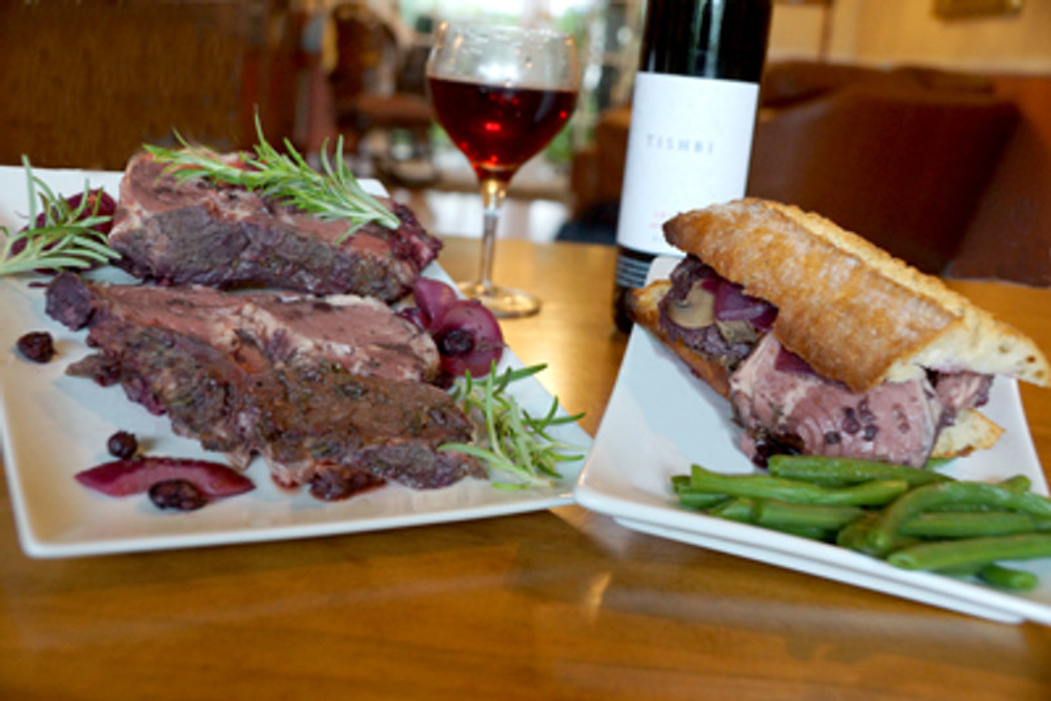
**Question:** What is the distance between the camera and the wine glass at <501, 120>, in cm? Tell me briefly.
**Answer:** Around 82.3 centimetres.

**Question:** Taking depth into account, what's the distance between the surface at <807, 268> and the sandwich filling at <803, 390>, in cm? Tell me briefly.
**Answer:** It's about 5.7 centimetres.

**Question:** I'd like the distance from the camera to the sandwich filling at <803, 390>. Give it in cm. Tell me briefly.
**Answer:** The sandwich filling at <803, 390> sits about 56.5 centimetres away.

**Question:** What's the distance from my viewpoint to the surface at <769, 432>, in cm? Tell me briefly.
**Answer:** It's 56.5 centimetres away.

